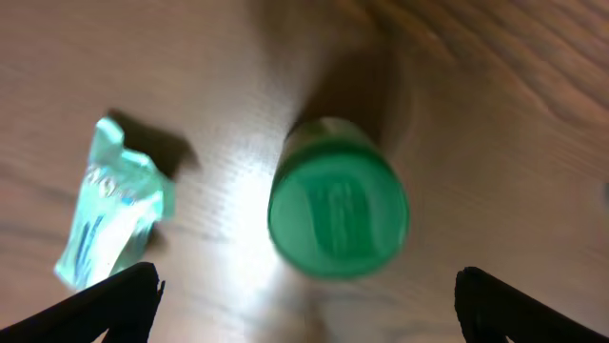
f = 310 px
In a right-to-left scan of the image, is the crumpled teal packet @ (108, 206) met before or after the midpoint? After
When pixel columns are numbered from the left, which object has the smaller column index, the green-capped jar or the crumpled teal packet @ (108, 206)? The crumpled teal packet
